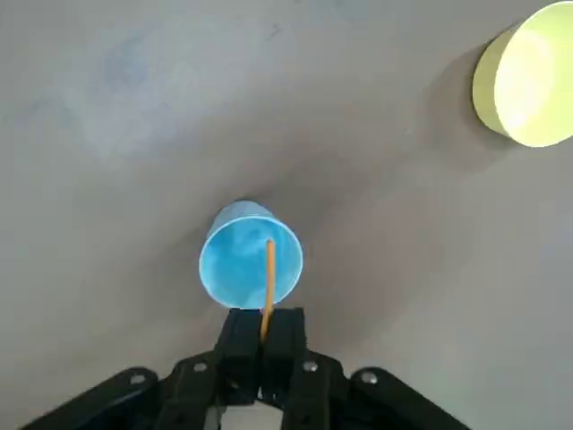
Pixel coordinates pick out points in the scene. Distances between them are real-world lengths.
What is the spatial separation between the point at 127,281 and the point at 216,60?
8.38 inches

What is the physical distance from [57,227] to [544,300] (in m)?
0.561

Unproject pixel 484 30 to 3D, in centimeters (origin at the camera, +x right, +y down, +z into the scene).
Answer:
(18.3, -17.7, 32.2)

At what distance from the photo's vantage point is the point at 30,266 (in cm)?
29.9

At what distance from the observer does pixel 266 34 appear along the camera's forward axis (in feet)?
0.932

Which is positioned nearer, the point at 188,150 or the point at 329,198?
the point at 188,150

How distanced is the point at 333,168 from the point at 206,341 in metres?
0.219

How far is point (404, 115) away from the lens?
0.330 meters

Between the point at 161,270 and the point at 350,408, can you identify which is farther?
the point at 161,270

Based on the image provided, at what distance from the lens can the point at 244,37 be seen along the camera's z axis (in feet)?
0.924

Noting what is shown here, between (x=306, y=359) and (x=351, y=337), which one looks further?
(x=351, y=337)

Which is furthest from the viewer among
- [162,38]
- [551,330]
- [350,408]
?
[551,330]

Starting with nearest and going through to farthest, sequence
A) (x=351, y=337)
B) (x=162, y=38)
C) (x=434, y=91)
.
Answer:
1. (x=162, y=38)
2. (x=434, y=91)
3. (x=351, y=337)

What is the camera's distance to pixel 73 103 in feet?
0.885

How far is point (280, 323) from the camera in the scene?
13.1cm

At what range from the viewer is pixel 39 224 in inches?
11.45

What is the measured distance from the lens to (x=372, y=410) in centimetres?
9.5

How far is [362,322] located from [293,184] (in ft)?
0.602

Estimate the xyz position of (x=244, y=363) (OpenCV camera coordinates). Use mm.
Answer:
(-14, 46, 109)

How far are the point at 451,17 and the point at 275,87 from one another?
0.574 ft

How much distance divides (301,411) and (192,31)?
28.3cm

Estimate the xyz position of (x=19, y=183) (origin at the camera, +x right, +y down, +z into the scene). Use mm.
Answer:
(-219, -29, 278)

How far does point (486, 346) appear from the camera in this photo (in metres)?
0.449
